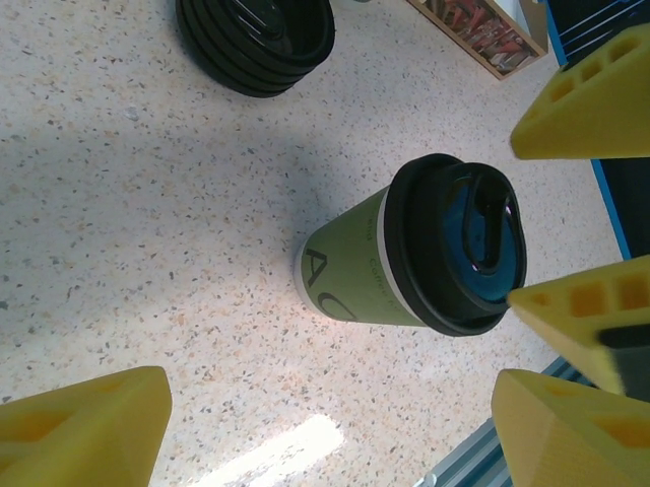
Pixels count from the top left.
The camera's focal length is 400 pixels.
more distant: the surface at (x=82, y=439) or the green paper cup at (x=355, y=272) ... The green paper cup at (x=355, y=272)
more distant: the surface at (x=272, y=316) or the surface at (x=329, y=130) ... The surface at (x=329, y=130)
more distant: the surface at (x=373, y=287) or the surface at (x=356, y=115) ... The surface at (x=356, y=115)
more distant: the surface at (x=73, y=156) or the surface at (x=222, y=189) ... The surface at (x=222, y=189)
